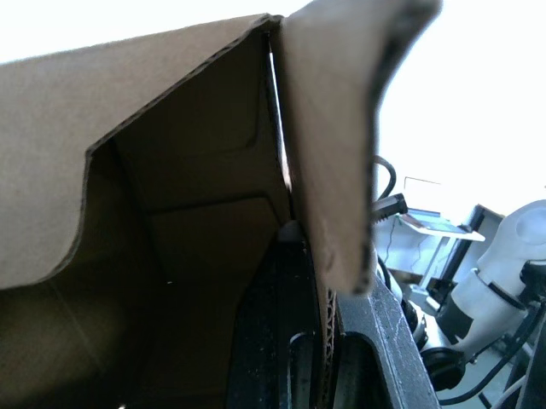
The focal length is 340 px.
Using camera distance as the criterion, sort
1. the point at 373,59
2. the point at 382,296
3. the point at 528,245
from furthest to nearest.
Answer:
the point at 528,245 > the point at 382,296 > the point at 373,59

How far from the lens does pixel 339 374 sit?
63 mm

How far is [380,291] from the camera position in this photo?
2.75 inches

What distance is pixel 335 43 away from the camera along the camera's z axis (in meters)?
0.06

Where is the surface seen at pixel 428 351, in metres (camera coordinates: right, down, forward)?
(0.154, 0.148, 0.330)

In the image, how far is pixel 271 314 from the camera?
0.212 feet

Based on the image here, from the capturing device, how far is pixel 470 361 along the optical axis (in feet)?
1.13

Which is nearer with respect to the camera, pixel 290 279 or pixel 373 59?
pixel 373 59

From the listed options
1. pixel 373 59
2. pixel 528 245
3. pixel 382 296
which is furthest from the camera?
pixel 528 245

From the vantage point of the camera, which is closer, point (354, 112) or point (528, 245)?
point (354, 112)

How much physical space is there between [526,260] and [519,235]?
0.076 feet

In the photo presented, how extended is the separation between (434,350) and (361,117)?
35.3 centimetres

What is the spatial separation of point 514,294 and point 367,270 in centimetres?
34.3

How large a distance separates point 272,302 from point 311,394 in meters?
0.02

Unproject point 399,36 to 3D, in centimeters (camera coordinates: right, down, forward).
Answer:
(1.6, -2.1, 4.3)

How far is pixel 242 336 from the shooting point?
0.06 m

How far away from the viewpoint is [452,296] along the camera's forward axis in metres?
0.36

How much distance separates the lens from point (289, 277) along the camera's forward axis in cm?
7.1

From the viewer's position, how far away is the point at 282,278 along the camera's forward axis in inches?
2.79

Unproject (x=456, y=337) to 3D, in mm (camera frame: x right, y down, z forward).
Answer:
(190, 140, 344)

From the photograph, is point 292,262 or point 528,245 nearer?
point 292,262
